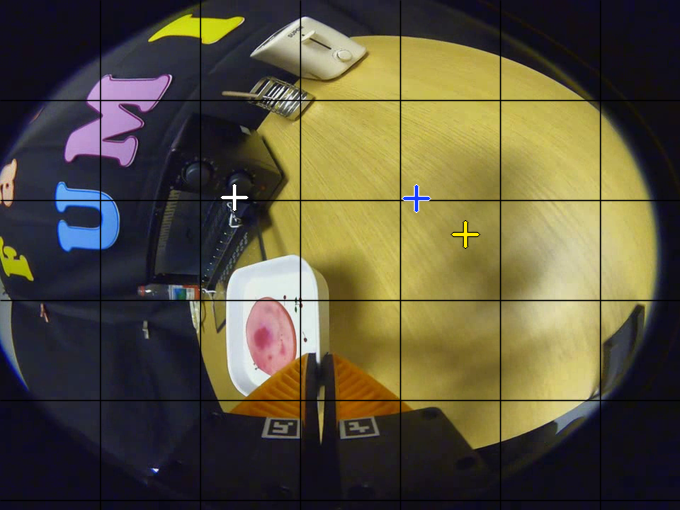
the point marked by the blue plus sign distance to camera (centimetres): 19.8
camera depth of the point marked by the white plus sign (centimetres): 31.0
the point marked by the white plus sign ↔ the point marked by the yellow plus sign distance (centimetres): 31.0
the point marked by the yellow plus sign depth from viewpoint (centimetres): 16.8
